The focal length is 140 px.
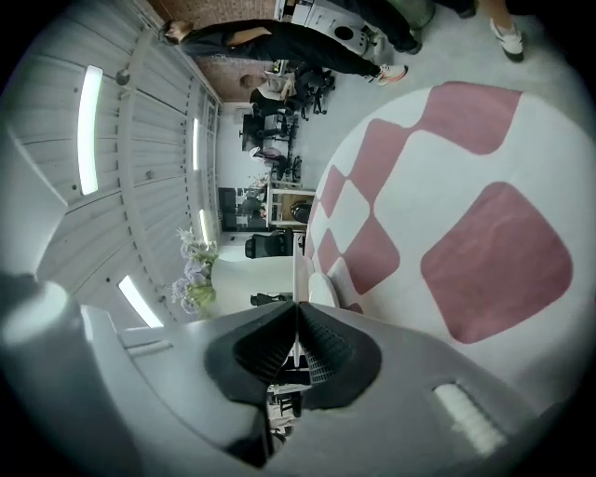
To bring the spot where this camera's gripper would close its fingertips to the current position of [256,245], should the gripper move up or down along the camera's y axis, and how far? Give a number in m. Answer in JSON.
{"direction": "down", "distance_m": 0.130}

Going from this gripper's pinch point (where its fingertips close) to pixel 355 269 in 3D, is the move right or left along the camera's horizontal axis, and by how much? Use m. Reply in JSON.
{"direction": "right", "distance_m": 0.078}

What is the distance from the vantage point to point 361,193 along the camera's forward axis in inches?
6.18

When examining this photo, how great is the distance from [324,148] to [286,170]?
1765 millimetres

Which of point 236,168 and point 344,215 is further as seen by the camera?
point 236,168

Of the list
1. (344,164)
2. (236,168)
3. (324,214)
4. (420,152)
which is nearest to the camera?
(420,152)

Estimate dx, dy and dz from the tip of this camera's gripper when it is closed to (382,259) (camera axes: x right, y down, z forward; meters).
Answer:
(0.088, -0.029, 0.019)

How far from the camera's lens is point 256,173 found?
441.5cm

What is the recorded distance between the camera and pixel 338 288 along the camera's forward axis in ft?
0.686

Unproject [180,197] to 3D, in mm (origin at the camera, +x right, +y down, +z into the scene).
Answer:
(-2862, -910, 2777)

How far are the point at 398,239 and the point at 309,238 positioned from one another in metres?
0.262

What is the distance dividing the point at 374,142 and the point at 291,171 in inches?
143.25

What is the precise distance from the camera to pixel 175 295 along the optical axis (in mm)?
226

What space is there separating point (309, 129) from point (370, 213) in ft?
10.282

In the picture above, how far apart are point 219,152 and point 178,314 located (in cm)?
478.6

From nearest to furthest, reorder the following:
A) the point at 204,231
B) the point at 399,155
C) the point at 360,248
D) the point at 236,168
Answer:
the point at 399,155
the point at 360,248
the point at 204,231
the point at 236,168

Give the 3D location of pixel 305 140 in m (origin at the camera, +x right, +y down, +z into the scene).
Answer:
(0.151, -2.032, 2.717)

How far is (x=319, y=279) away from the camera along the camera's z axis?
9.57 inches

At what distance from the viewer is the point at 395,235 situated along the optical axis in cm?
11.0

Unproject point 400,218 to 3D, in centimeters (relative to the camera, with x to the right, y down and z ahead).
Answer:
(8.6, -1.4, 10.4)

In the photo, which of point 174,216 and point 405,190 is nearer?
point 405,190

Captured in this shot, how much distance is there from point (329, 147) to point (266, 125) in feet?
10.891

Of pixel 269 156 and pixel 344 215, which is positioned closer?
pixel 344 215

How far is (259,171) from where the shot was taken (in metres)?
4.398

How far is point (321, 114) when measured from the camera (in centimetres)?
186.1

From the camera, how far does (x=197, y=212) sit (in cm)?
343.1

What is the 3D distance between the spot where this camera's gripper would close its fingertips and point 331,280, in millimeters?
143
